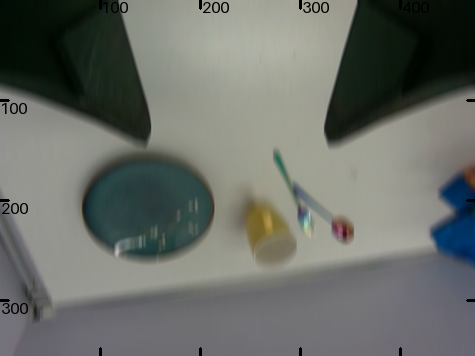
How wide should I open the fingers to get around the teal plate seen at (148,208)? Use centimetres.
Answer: The real width of the teal plate seen at (148,208) is roughly 21.4 centimetres.
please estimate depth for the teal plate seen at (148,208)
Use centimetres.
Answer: From the viewpoint of this photo, the teal plate seen at (148,208) is 50.7 centimetres away.
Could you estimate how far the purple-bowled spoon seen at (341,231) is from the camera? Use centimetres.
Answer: Relative to the camera, the purple-bowled spoon seen at (341,231) sits at a depth of 63.4 centimetres.
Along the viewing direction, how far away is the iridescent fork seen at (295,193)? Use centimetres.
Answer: The distance from the camera to the iridescent fork seen at (295,193) comes out to 57.3 centimetres.
